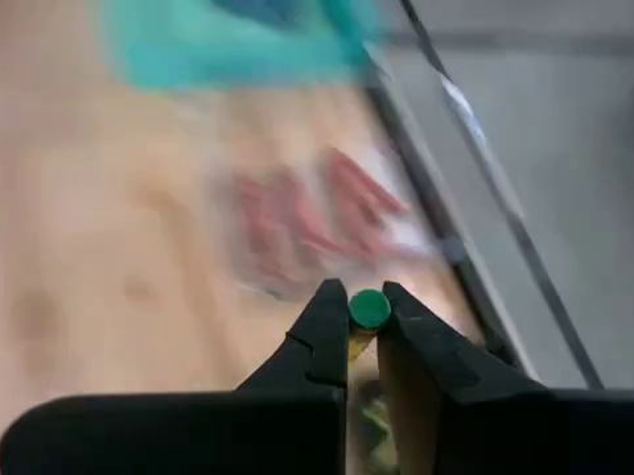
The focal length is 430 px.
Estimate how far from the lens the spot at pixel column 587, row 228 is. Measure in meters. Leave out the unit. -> 1.829
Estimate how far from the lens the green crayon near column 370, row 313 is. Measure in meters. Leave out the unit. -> 0.091
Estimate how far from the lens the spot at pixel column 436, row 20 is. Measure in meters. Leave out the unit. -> 1.991
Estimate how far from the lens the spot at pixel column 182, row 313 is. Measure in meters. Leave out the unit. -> 0.328
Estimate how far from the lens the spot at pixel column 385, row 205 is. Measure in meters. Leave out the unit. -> 0.425
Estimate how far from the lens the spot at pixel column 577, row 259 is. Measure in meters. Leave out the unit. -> 1.733
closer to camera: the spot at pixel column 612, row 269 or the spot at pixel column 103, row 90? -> spot at pixel column 103, row 90
